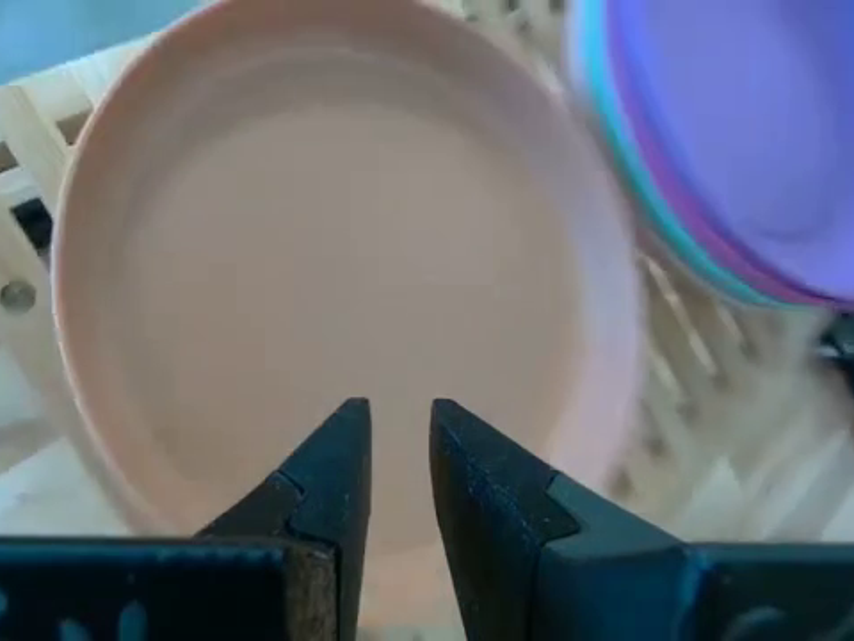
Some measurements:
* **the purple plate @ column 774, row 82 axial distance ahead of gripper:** 18.4 centimeters
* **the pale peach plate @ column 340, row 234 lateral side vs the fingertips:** left
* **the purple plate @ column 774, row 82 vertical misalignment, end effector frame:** up: 7.1 centimeters
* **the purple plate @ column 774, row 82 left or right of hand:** right
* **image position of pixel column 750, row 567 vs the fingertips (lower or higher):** lower
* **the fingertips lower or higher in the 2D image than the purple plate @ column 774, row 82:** lower
